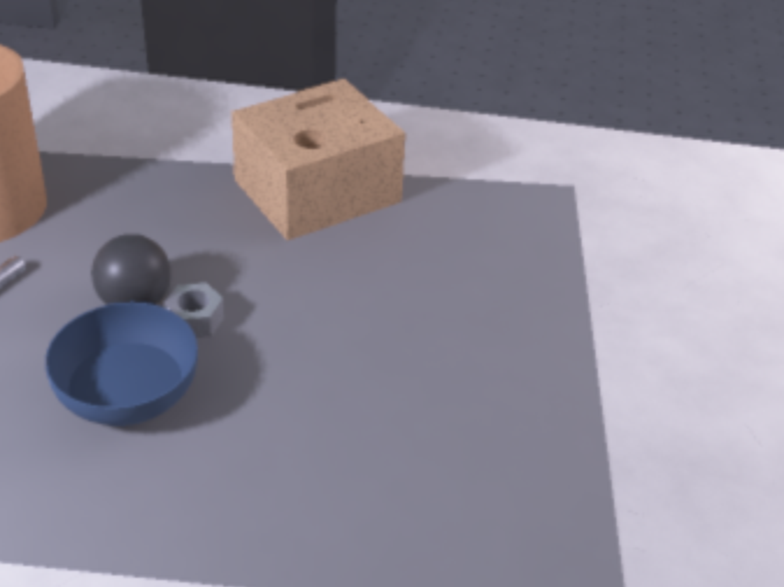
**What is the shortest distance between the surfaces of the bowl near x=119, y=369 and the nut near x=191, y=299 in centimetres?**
1.0

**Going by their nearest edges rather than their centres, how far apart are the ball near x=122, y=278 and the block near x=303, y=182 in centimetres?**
9.2

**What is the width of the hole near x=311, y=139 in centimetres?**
2.4

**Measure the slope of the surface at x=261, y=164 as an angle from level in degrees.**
89

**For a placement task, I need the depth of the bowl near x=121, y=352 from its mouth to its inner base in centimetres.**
2.4

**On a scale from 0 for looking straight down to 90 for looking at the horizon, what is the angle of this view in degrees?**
49

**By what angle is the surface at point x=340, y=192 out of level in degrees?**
90

